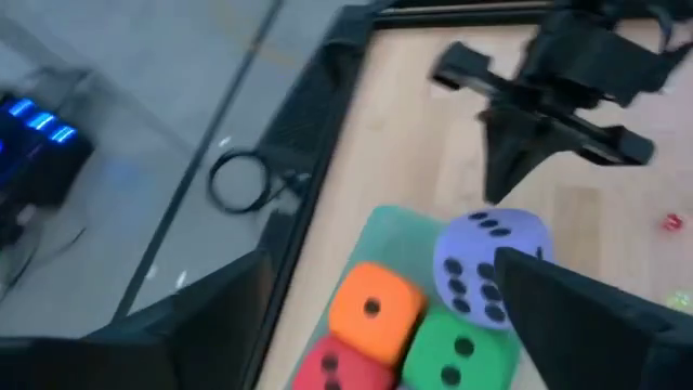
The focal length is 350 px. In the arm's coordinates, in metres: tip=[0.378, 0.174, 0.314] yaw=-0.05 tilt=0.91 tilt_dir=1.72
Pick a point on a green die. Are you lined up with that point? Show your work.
Green die: at (462, 355)
Spot straight below the gripper: (430, 353)
Offset right in the image: about 0.027 m
Offset up in the image: about -0.004 m
Image right, in the arm's axes = (cos(yaw), sin(yaw)) = (cos(-0.05), sin(-0.05)) = (0.999, -0.050)
Image up, in the arm's axes = (-sin(yaw), cos(yaw)) = (0.050, 0.999)
Move = offset right * image right + offset up * image up = 0.027 * (0.999, -0.050) + (-0.004) * (0.050, 0.999) = (0.027, -0.005) m
Target = tip + move = (0.378, 0.174) + (0.027, -0.005) = (0.405, 0.169) m
Distance to move = sqrt(0.027^2 + (-0.005)^2) = 0.027 m
Lined up (within 0.02 m)? 0.027 >= 0.02, so no
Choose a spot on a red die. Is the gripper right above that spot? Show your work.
Red die: at (336, 368)
Spot straight below the gripper: (430, 353)
Offset right in the image: about -0.086 m
Offset up in the image: about -0.010 m
Image right, in the arm's axes = (cos(yaw), sin(yaw)) = (cos(-0.05), sin(-0.05)) = (0.999, -0.050)
Image up, in the arm's axes = (-sin(yaw), cos(yaw)) = (0.050, 0.999)
Move = offset right * image right + offset up * image up = -0.086 * (0.999, -0.050) + (-0.010) * (0.050, 0.999) = (-0.086, -0.006) m
Target = tip + move = (0.378, 0.174) + (-0.086, -0.006) = (0.292, 0.168) m
Distance to move = sqrt((-0.086)^2 + (-0.006)^2) = 0.086 m
Lined up (within 0.02 m)? 0.086 >= 0.02, so no
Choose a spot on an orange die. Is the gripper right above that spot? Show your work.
Orange die: at (379, 302)
Spot straight below the gripper: (430, 353)
Offset right in the image: about -0.042 m
Offset up in the image: about 0.046 m
Image right, in the arm's axes = (cos(yaw), sin(yaw)) = (cos(-0.05), sin(-0.05)) = (0.999, -0.050)
Image up, in the arm's axes = (-sin(yaw), cos(yaw)) = (0.050, 0.999)
Move = offset right * image right + offset up * image up = -0.042 * (0.999, -0.050) + 0.046 * (0.050, 0.999) = (-0.040, 0.048) m
Target = tip + move = (0.378, 0.174) + (-0.040, 0.048) = (0.338, 0.222) m
Distance to move = sqrt((-0.040)^2 + 0.048^2) = 0.062 m
Lined up (within 0.02 m)? 0.062 >= 0.02, so no
